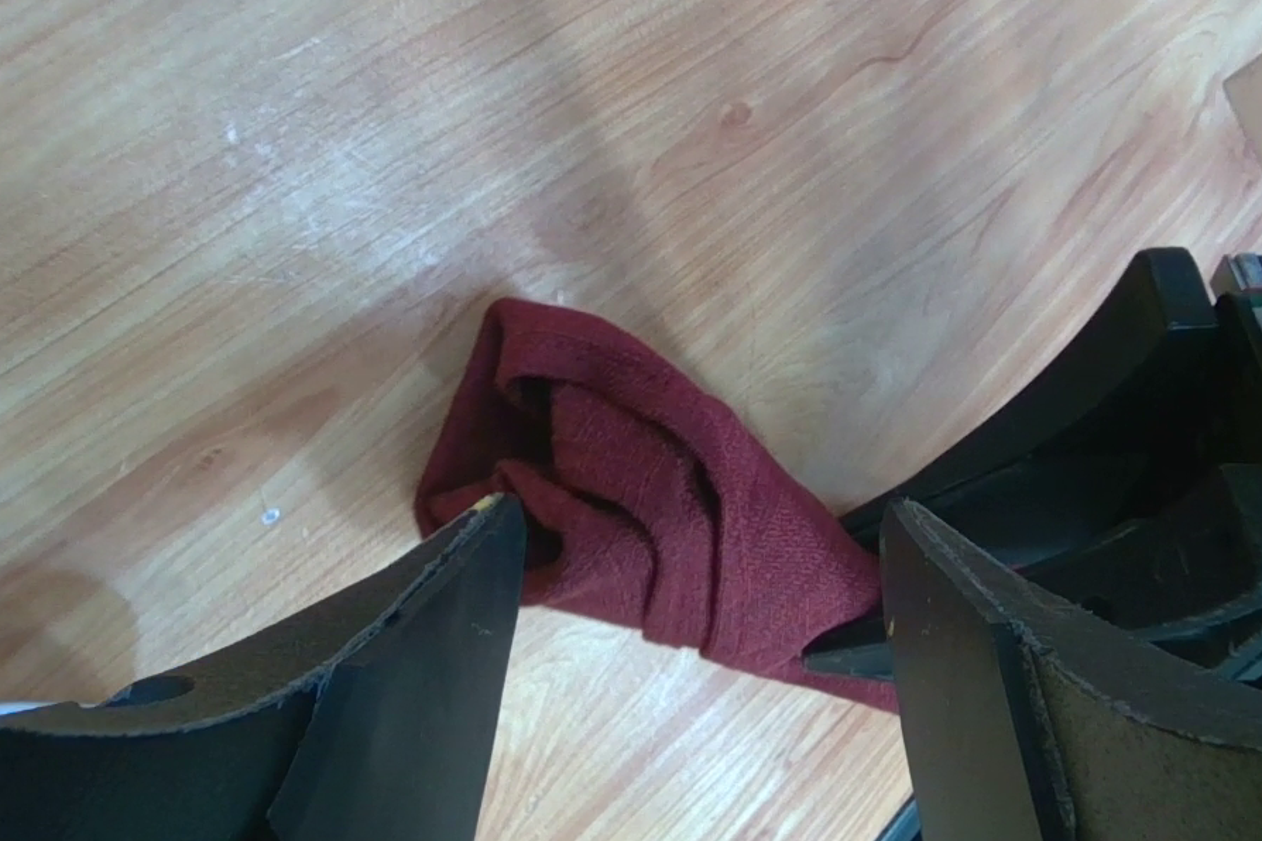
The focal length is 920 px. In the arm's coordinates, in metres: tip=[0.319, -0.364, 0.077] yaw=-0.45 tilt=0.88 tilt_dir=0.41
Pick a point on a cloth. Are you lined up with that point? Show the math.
Cloth: at (689, 548)
Where the gripper would land if lowered vertically: (572, 461)
Gap right in the picture: about 0.019 m
Gap up in the picture: about -0.019 m
Picture right, in the arm's axes = (cos(yaw), sin(yaw)) = (cos(-0.45), sin(-0.45)) = (0.900, -0.435)
Picture up, in the arm's axes = (-sin(yaw), cos(yaw)) = (0.435, 0.900)
Move = gap right * picture right + gap up * picture up = 0.019 * (0.900, -0.435) + (-0.019) * (0.435, 0.900) = (0.009, -0.025) m
Target = tip + move = (0.319, -0.364) + (0.009, -0.025) = (0.328, -0.389) m
Distance to move = sqrt(0.009^2 + (-0.025)^2) = 0.027 m
Lined up (within 0.02 m)? 0.027 >= 0.02, so no
